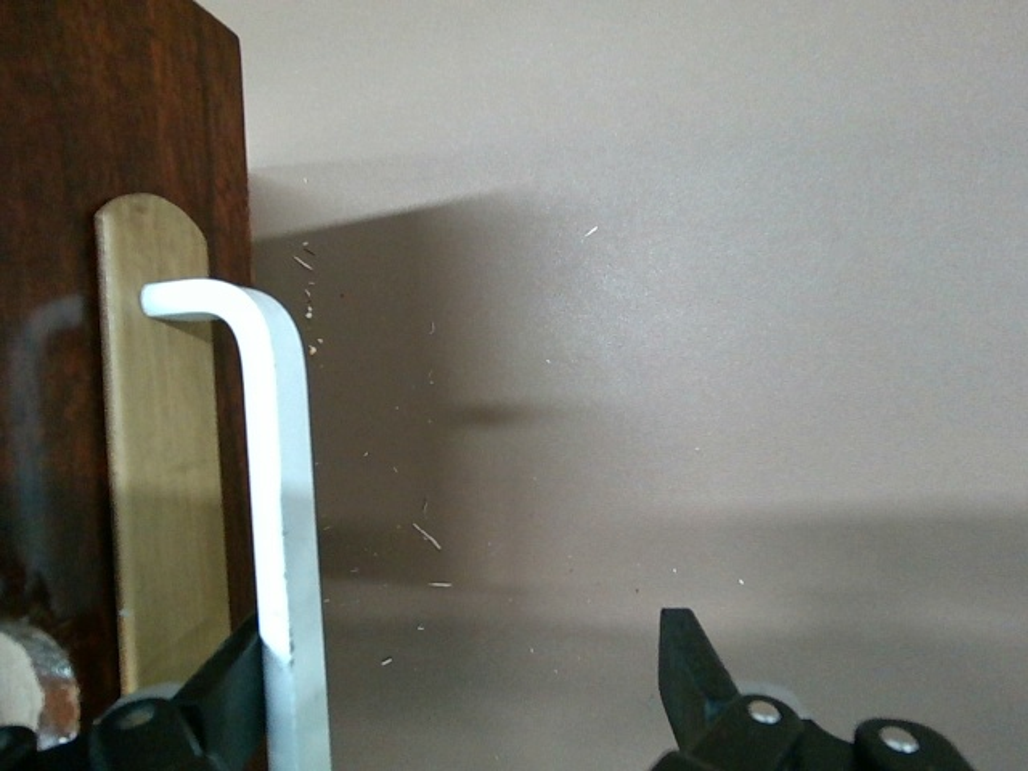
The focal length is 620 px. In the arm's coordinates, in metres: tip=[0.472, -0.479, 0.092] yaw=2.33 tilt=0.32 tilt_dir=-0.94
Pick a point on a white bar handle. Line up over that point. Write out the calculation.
White bar handle: pixel (265, 333)
Where the gripper would land: (569, 528)
Gap right in the picture ≈ -0.025 m
Gap up in the picture ≈ 0.076 m
Picture right, in the arm's axes = (cos(yaw), sin(yaw)) = (cos(2.33), sin(2.33)) = (-0.688, 0.725)
Picture up, in the arm's axes = (-sin(yaw), cos(yaw)) = (-0.725, -0.688)
Move = gap right × picture right + gap up × picture up = -0.025 × (-0.688, 0.725) + 0.076 × (-0.725, -0.688) = (-0.038, -0.070) m
New position = tip + move = (0.472, -0.479) + (-0.038, -0.070) = (0.434, -0.549) m
Distance to move = √((-0.038)² + (-0.070)²) = 0.080 m
Lined up before the move (within 0.02 m)? 0.080 ≥ 0.02, so no
